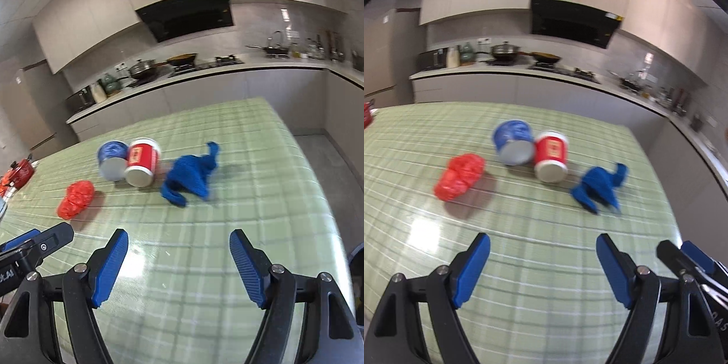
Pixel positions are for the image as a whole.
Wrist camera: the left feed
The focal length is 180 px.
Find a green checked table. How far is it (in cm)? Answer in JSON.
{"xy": [264, 188], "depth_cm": 25.0}
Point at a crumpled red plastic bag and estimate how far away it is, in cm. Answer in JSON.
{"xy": [76, 198], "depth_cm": 30.9}
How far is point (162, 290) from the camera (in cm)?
18.9
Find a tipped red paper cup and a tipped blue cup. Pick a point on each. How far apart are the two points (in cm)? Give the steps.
Tipped red paper cup: at (143, 163), depth ≈ 31.0 cm
Tipped blue cup: at (112, 159), depth ≈ 33.3 cm
Offset across the image ≈ 6.9 cm
Depth offset = 33.3 − 31.0 = 2.3 cm
Distance = √(offset across the image² + depth offset²) = √(6.9² + 2.3²) = 7.3 cm
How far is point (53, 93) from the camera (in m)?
1.673
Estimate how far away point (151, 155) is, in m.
0.327
